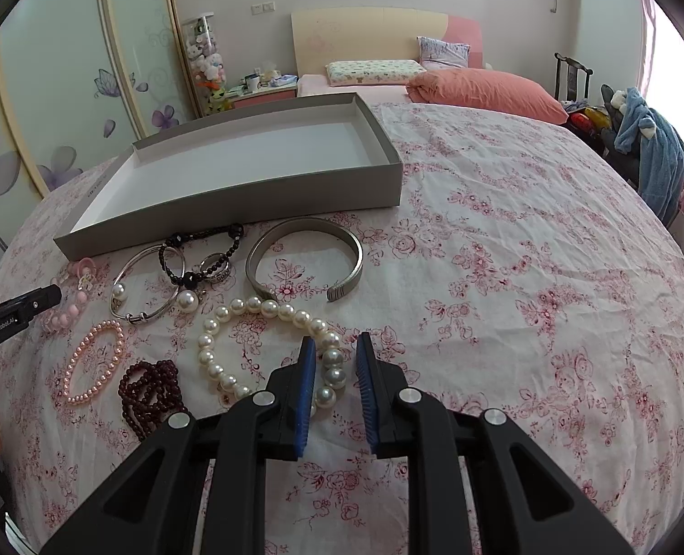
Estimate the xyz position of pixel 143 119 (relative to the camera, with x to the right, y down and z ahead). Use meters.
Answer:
(-1.156, -0.926, 1.136)

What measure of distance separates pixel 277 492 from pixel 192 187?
257 mm

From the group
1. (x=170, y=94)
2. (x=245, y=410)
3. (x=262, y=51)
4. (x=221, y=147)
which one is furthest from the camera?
(x=262, y=51)

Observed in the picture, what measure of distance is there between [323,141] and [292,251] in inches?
6.26

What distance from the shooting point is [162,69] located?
1200 mm

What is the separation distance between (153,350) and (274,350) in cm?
7.5

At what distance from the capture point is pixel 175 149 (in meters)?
0.303

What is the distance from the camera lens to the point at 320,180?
167 millimetres

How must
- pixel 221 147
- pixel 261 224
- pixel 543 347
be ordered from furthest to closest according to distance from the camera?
pixel 221 147 → pixel 261 224 → pixel 543 347

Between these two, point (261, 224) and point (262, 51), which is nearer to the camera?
point (261, 224)

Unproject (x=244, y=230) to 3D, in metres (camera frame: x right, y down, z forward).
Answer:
(-0.068, -0.033, 0.187)

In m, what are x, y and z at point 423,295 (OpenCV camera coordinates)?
(0.043, 0.010, 0.145)

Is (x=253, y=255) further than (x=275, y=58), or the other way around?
(x=275, y=58)

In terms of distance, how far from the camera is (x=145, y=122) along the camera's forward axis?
1161 millimetres

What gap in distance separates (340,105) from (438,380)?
32.4 cm

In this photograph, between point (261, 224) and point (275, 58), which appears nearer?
point (261, 224)

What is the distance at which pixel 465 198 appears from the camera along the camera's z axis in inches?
7.77

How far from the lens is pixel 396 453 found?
0.063 metres

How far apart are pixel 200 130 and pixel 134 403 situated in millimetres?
334

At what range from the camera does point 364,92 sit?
1.314 meters

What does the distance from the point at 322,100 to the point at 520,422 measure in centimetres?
36.5

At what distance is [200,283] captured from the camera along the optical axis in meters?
0.160

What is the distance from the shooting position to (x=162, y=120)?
1.344m
